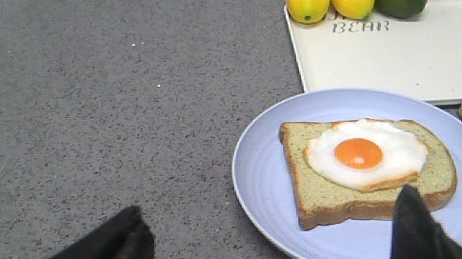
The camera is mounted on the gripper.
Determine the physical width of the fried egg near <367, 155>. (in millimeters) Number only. 101
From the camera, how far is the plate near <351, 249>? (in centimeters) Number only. 35.4
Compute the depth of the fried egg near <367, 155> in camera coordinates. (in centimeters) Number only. 38.6
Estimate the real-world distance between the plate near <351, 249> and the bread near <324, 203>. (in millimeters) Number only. 40
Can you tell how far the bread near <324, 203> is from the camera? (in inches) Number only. 14.3
